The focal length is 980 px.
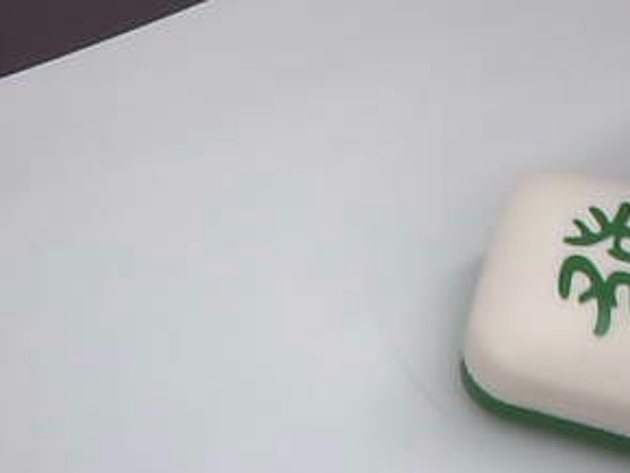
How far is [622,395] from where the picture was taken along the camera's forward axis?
30.8 centimetres

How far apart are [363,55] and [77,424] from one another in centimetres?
21.3

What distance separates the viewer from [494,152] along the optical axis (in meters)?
0.43

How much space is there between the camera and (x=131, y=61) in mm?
465

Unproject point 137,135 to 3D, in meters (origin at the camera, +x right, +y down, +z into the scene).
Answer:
(-0.078, -0.044, 0.441)

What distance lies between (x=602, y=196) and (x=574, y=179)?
0.01 meters

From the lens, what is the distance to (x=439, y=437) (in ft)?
1.16

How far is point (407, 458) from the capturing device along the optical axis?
351 millimetres

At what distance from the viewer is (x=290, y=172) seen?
1.399 feet

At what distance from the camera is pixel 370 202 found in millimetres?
416

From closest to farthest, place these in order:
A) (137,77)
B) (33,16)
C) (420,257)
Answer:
(420,257)
(137,77)
(33,16)

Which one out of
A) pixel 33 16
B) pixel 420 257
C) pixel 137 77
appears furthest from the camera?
pixel 33 16

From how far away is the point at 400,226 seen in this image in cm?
40.8

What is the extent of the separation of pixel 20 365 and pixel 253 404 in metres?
0.09

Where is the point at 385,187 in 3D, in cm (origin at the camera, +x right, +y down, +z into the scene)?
(3.0, -2.1, 42.0)

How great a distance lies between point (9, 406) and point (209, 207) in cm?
11.5

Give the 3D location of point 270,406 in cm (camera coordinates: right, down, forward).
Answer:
(-1.7, 6.4, 36.5)

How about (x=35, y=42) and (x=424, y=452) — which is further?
(x=35, y=42)

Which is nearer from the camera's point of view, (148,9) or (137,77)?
(137,77)

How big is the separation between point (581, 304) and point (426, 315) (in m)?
0.08

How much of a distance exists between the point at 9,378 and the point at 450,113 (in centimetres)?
21.7

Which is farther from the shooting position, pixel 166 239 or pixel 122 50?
pixel 122 50

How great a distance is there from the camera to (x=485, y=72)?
0.45m
